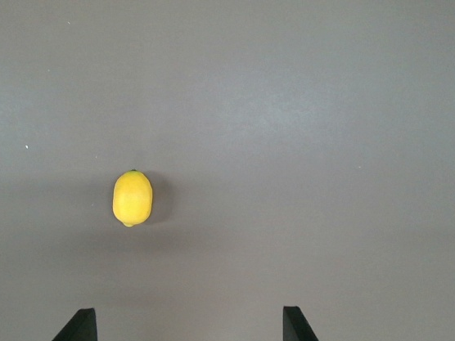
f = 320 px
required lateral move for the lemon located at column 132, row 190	left
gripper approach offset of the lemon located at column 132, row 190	0.327 meters
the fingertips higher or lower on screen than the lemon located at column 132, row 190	lower
